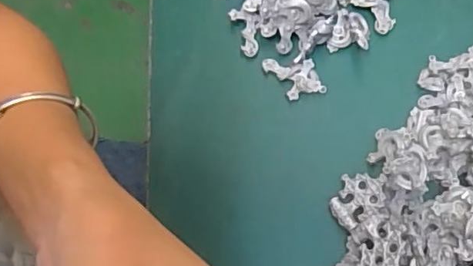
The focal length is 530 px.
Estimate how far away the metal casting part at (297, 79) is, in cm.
41.1
